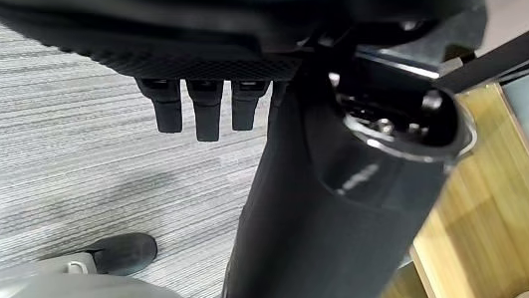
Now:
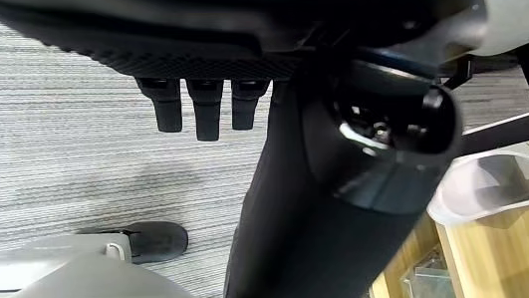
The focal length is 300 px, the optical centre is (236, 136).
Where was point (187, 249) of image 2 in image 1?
[158, 256]
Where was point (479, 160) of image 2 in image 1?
hidden
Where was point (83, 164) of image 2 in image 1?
[32, 191]
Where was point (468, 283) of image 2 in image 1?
hidden
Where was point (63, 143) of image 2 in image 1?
[6, 171]
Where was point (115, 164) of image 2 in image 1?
[67, 185]
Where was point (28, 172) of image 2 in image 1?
out of view
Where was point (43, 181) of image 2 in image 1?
out of view
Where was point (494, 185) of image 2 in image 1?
hidden
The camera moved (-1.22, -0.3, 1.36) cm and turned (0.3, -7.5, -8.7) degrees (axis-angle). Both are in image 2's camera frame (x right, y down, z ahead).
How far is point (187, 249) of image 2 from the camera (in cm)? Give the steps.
Match in image 1: (158, 256)
Lens distortion: small
Without the rotation = (158, 256) rotated by (-0.3, 7.5, 8.7) degrees = (182, 244)
Shift in x = 182 - 187 = -5 px, too small to triangulate
Depth ≈ 52.6 cm
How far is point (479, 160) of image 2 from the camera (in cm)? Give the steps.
Match in image 1: hidden, so can't triangulate
Depth ≈ 39.0 cm
